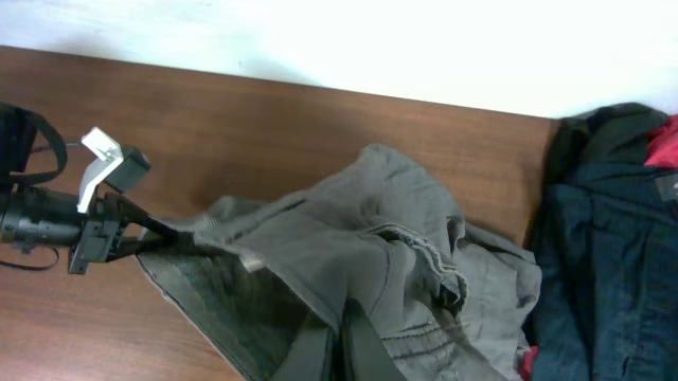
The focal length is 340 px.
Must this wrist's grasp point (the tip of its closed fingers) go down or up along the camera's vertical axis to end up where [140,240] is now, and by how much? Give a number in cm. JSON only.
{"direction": "down", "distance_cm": 2.5}

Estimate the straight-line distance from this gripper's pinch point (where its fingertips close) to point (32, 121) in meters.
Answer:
0.363

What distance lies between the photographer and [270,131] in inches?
21.14

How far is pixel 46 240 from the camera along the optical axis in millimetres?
324

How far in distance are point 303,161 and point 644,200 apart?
44.5 centimetres

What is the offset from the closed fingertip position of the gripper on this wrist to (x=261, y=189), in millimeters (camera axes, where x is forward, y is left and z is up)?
(414, 110, 34)

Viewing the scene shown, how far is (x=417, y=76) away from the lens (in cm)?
48.8

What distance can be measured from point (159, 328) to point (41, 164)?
335mm

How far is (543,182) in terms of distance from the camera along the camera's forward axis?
1.604 feet

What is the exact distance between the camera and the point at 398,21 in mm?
397

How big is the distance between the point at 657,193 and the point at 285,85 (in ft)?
1.742

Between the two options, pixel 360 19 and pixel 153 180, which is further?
pixel 153 180

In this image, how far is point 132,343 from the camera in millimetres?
451

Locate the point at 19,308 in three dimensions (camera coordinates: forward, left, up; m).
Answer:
(0.474, 0.440, -0.166)

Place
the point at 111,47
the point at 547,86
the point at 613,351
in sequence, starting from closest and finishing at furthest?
the point at 613,351 → the point at 547,86 → the point at 111,47

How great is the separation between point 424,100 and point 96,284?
0.551 m

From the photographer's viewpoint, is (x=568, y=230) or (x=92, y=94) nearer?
(x=568, y=230)

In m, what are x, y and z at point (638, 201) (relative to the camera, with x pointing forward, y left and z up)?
(0.420, -0.373, -0.015)

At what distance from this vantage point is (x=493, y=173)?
0.497 metres

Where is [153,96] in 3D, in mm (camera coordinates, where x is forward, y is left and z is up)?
(569, 305, 154)

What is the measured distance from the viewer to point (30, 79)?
595 millimetres

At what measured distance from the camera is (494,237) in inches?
17.41

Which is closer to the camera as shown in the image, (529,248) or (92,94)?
(529,248)

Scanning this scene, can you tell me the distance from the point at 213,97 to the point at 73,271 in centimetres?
33.0

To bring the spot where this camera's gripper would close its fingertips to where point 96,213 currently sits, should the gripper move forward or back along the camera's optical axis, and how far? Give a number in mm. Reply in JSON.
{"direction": "forward", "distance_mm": 240}

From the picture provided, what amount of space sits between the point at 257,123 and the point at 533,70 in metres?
0.392

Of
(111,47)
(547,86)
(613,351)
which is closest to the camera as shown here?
(613,351)
